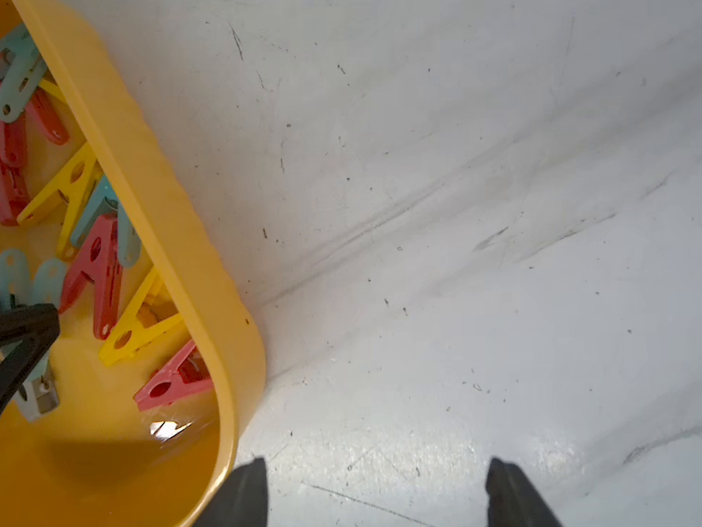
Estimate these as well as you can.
**Question:** So is the red clothespin near x=97, y=266 left of the fingers, or right of them? Answer in a sentence.
**Answer:** To line up with the red clothespin near x=97, y=266, the gripper must shift left.

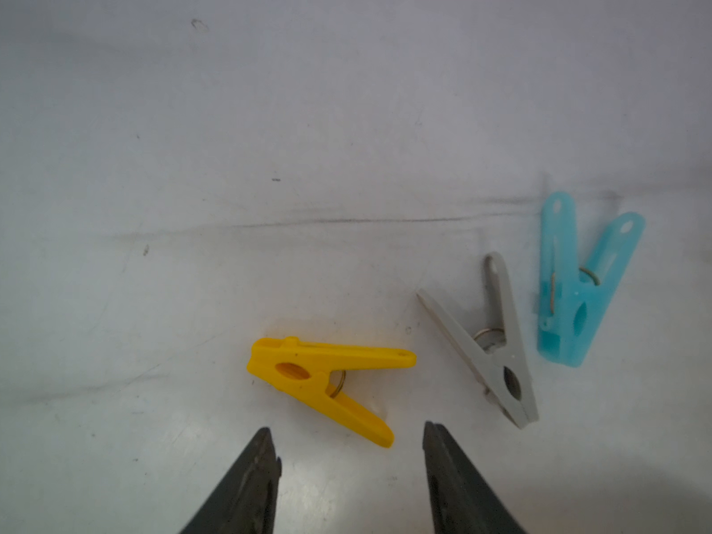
**Question:** So is the yellow clothespin near x=294, y=364 left of the fingers, or right of them? Answer in a sentence.
**Answer:** To line up with the yellow clothespin near x=294, y=364, the gripper must shift left.

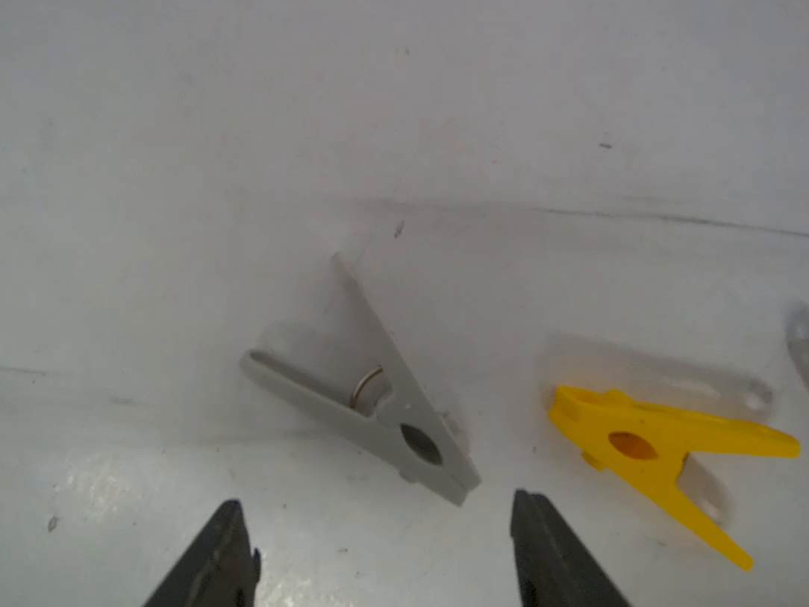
**Question:** So is the yellow clothespin near x=632, y=437 left of the fingers, or right of them? Answer in a sentence.
**Answer:** To line up with the yellow clothespin near x=632, y=437, the gripper must shift right.

